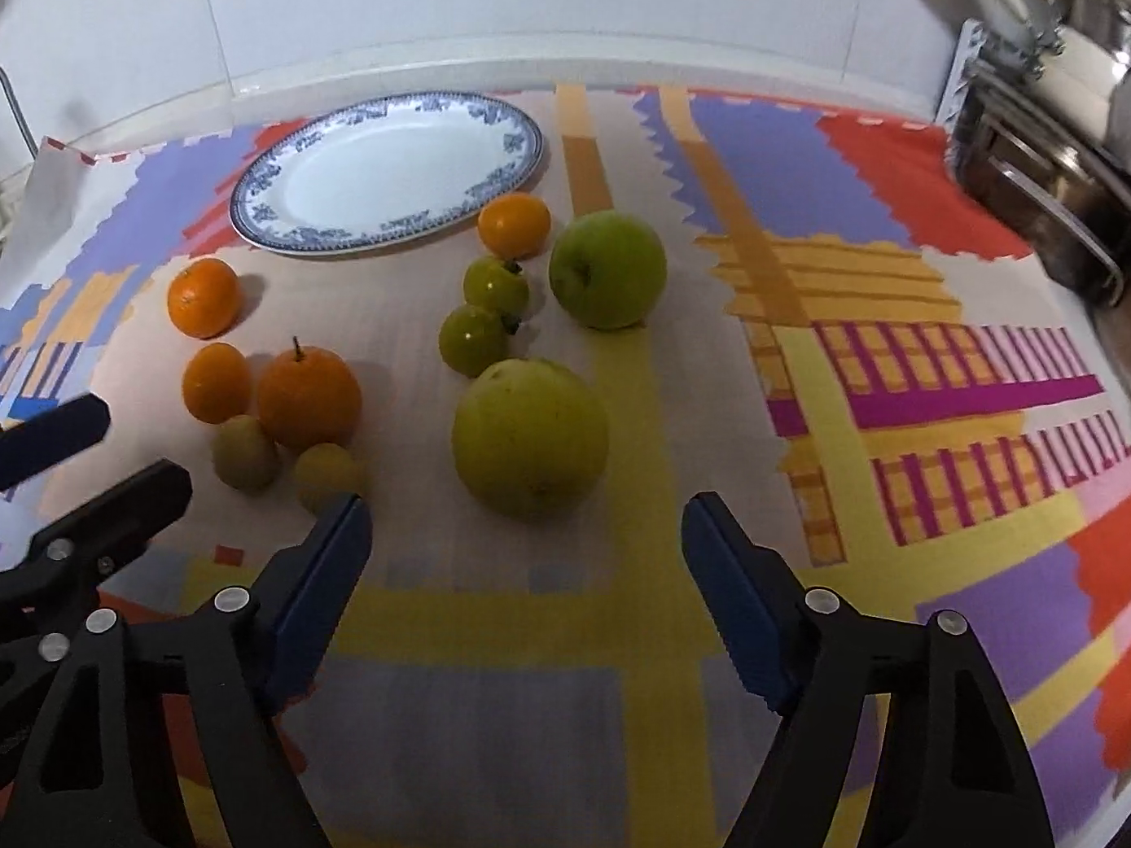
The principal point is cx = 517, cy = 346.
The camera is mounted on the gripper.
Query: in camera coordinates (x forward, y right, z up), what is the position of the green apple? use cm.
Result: (19.1, 3.1, 3.1)
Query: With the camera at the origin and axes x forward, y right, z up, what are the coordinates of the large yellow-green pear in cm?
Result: (13.8, 0.1, -2.2)
